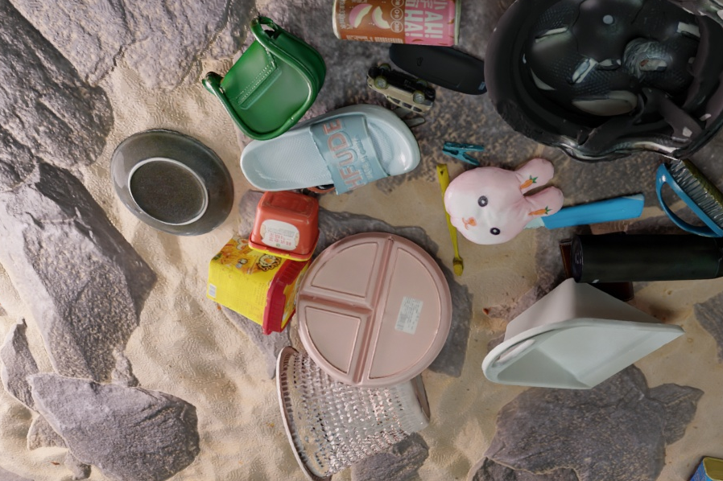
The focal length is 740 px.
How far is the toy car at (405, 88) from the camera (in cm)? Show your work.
Edge pixels: (367, 74), (433, 104)
Actual size ≈ 9.2 cm
Apparent size = √((433 − 367)² + (104 − 74)²) = 72 px
Depth = focal length × actual size / apparent size = 740 × 9.2 / 72 = 94.6 cm
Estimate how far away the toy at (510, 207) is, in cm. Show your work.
Edge pixels: (444, 209), (554, 172)
Actual size ≈ 15.9 cm
Apparent size = √((554 − 444)² + (209 − 172)²) = 116 px
Depth = focal length × actual size / apparent size = 740 × 15.9 / 116 = 101.4 cm
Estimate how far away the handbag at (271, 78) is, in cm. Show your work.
Edge pixels: (310, 45), (238, 128)
Actual size ≈ 13.7 cm
Apparent size = √((310 − 238)² + (128 − 45)²) = 110 px
Depth = focal length × actual size / apparent size = 740 × 13.7 / 110 = 92.2 cm
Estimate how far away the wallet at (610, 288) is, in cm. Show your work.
Edge pixels: (559, 242), (633, 298)
Actual size ≈ 13.9 cm
Apparent size = √((633 − 559)² + (298 − 242)²) = 93 px
Depth = focal length × actual size / apparent size = 740 × 13.9 / 93 = 110.6 cm
